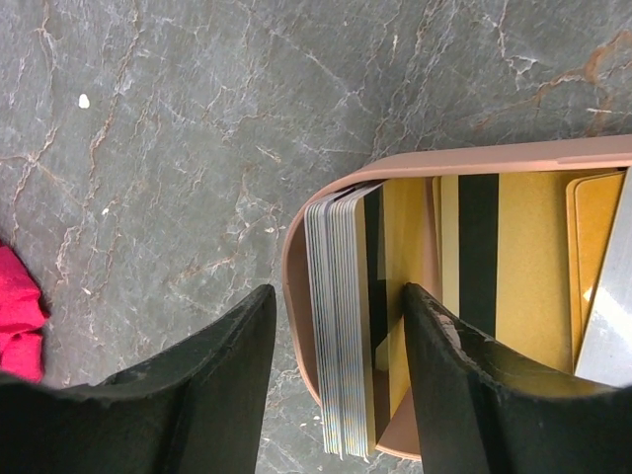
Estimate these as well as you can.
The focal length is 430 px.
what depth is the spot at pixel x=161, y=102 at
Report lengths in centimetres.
I'd say 19.3 centimetres.

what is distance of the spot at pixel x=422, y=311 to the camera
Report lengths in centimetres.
11.2 centimetres, roughly.

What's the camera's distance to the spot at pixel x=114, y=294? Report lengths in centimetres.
About 25.2 centimetres.

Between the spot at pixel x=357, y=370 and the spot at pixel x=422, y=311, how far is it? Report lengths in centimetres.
Close to 2.7 centimetres.

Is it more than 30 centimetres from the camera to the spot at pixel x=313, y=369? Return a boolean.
false

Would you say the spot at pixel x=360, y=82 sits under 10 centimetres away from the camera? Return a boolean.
false

